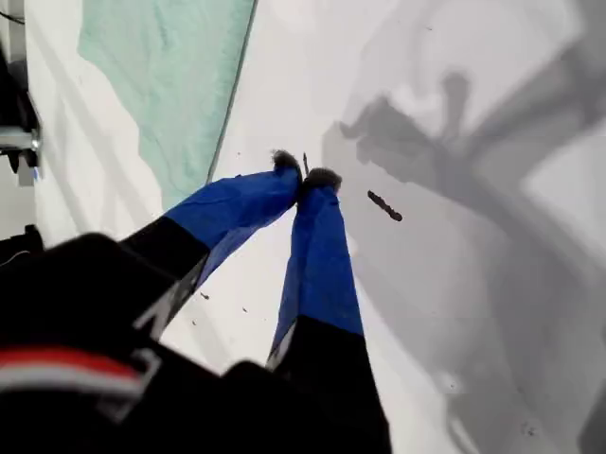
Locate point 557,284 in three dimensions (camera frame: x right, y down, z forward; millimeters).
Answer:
(66, 15, 121)

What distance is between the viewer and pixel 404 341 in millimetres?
167

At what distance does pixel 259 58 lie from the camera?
0.641 feet

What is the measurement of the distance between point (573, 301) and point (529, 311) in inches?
0.48

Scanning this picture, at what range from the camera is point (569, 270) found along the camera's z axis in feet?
0.386

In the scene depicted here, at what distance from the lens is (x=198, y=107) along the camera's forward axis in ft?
0.796

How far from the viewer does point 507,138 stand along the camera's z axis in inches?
4.83

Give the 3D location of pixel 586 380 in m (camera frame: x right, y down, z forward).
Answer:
(0.073, 0.039, 0.120)

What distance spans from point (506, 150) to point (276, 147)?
10.0 cm

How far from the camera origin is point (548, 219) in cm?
11.9

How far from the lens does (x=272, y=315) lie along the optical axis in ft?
0.812

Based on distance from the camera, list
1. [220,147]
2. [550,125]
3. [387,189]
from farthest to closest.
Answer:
[220,147] > [387,189] > [550,125]

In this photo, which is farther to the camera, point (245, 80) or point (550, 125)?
point (245, 80)

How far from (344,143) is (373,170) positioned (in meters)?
0.016

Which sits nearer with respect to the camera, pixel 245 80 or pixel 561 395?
pixel 561 395

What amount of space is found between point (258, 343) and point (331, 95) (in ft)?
0.513

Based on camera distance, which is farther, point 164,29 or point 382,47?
point 164,29

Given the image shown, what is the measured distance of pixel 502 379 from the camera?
0.139 metres

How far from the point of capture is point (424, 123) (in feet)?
0.461

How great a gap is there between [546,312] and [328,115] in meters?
0.097

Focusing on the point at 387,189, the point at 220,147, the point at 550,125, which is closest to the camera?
the point at 550,125

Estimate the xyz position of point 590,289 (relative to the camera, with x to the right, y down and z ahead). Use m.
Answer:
(0.071, 0.015, 0.115)
